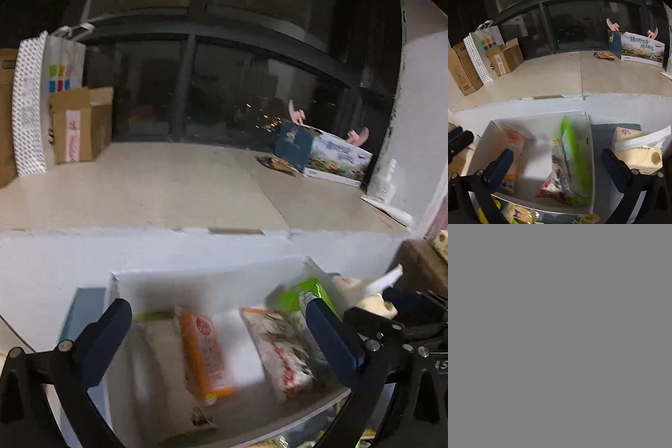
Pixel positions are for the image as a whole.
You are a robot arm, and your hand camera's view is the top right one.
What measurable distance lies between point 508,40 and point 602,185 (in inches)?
40.72

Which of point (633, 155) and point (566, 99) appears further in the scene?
point (566, 99)

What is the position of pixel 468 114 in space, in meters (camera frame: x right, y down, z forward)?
(-0.531, 0.005, 0.445)

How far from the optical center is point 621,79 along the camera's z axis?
29.2 centimetres

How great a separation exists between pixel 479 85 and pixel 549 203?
0.79 meters

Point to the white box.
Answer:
(590,143)

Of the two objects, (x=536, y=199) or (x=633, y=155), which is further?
(x=536, y=199)

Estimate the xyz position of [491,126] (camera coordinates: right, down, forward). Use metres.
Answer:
(-0.213, 0.043, 0.282)

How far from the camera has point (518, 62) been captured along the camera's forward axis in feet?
2.16

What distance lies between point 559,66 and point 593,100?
0.27 m

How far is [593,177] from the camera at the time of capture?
0.427 ft

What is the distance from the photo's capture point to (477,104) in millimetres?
390

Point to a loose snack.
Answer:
(518, 213)

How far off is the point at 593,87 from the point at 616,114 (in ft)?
0.35

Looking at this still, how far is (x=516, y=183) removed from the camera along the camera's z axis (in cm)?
23.0

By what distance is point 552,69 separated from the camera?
1.471ft

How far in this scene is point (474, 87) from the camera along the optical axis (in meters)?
0.54

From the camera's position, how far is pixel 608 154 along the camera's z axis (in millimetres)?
90

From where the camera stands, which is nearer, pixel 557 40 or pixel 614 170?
pixel 614 170
